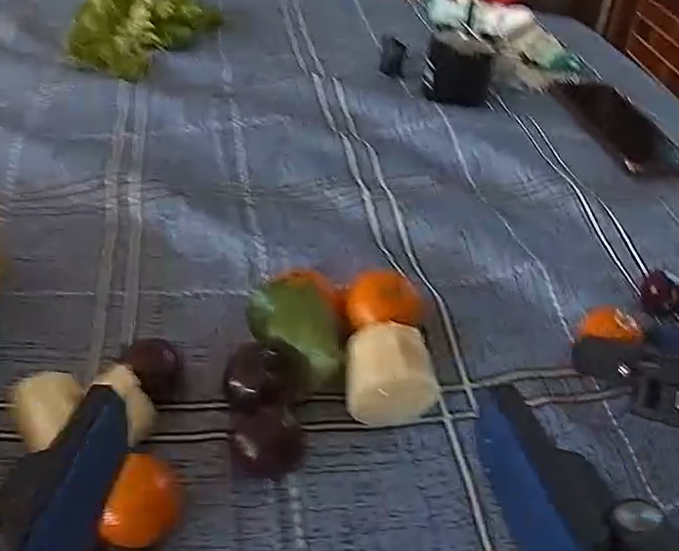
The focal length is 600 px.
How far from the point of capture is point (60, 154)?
13.76 inches

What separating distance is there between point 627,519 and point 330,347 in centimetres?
18.1

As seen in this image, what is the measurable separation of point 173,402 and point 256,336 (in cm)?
4.6

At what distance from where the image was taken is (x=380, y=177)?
14.75 inches

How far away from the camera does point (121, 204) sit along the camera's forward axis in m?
0.328

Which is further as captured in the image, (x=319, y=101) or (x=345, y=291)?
(x=319, y=101)

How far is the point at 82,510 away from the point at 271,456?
0.428 ft

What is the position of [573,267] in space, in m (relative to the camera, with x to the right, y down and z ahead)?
(0.139, -0.003, 0.337)

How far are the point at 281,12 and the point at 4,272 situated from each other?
0.439 meters

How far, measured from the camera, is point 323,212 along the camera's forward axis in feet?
1.139

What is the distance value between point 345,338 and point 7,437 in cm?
15.1

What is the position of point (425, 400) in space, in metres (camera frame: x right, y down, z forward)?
(0.035, 0.051, 0.241)

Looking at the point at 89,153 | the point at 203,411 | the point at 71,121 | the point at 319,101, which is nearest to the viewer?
the point at 203,411

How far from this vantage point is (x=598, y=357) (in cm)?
24.8

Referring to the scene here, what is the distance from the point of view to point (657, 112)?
512 mm

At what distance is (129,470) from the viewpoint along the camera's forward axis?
189 mm

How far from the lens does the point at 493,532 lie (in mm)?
214

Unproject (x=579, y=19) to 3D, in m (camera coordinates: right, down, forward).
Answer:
(0.710, -0.729, 1.536)

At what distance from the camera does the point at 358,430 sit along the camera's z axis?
0.805 ft

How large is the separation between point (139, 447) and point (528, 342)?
189mm

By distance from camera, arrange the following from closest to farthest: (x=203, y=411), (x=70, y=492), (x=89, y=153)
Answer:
(x=70, y=492) → (x=203, y=411) → (x=89, y=153)

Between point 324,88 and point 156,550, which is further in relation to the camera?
point 324,88

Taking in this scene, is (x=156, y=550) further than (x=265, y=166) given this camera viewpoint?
No
